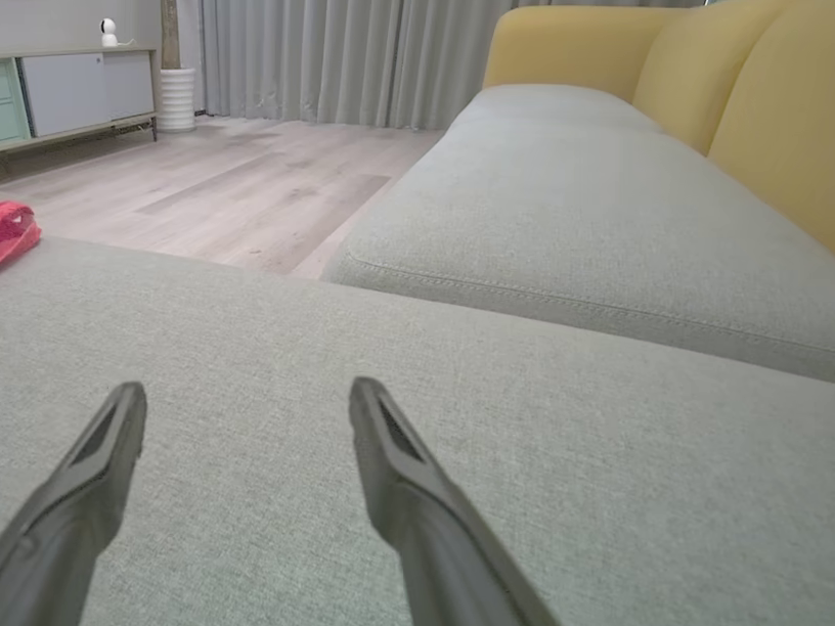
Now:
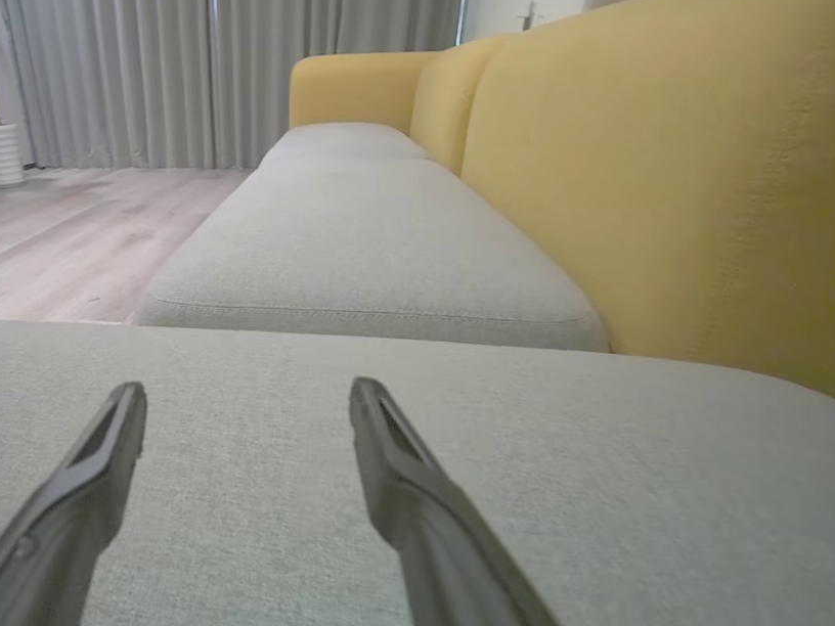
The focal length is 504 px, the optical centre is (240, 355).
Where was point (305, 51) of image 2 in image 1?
[513, 3]
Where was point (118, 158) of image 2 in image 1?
[286, 109]
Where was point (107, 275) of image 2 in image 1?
[269, 229]
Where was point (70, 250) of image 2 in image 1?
[233, 199]
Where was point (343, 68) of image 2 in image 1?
[561, 21]
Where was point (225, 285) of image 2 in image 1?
[439, 254]
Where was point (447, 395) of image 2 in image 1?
[789, 437]
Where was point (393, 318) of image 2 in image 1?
[652, 321]
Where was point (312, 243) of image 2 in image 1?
[546, 218]
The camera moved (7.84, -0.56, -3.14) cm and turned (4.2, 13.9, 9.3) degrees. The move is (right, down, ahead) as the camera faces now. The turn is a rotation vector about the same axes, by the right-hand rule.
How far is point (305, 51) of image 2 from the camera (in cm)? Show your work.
Match in image 1: (513, 3)
Lens distortion: too large to triangulate
Depth by eye ≈ 325.0 cm
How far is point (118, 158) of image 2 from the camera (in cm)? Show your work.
Match in image 1: (286, 109)
Lens distortion: small
Without the rotation = (286, 109) rotated by (-4.2, -13.9, -9.3) degrees = (127, 155)
Shift in x = 127 - 118 = 9 px, too small to triangulate
Depth by eye ≈ 379.7 cm
